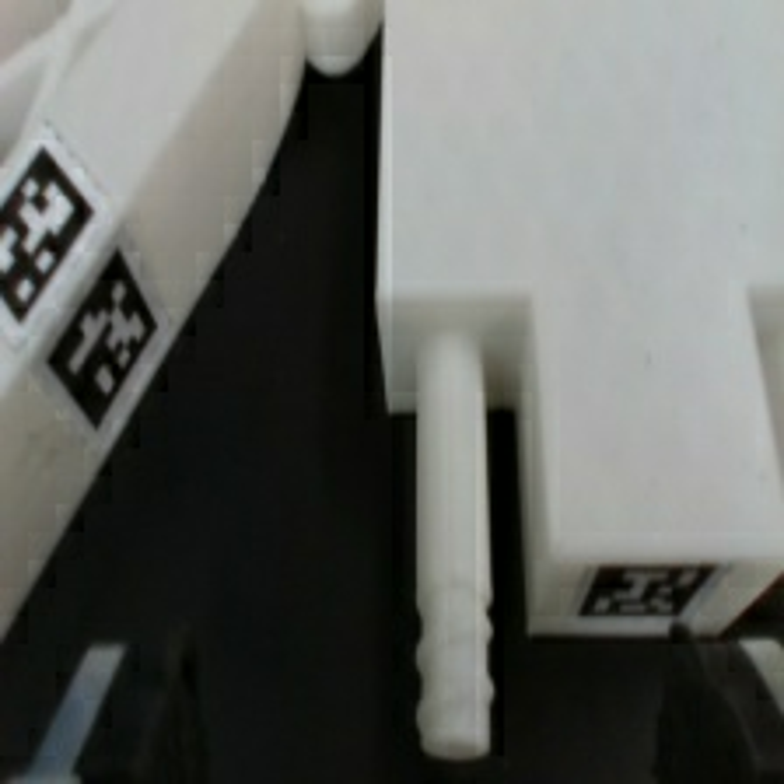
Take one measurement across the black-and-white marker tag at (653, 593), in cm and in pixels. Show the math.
Real size ~ 2.0 cm
Opposite edges: (589, 593), (694, 593)
Size in the image = 694 - 589 = 105 px
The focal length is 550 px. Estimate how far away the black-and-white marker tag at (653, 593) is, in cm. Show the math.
Distance from the camera = focal length * real size / size in the image = 550 * 2.0 / 105 = 10.5 cm
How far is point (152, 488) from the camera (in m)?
0.137
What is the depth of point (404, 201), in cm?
11.7
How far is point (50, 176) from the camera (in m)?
0.127
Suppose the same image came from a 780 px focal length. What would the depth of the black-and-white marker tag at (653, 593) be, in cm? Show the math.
Distance from the camera = focal length * real size / size in the image = 780 * 2.0 / 105 = 14.9 cm
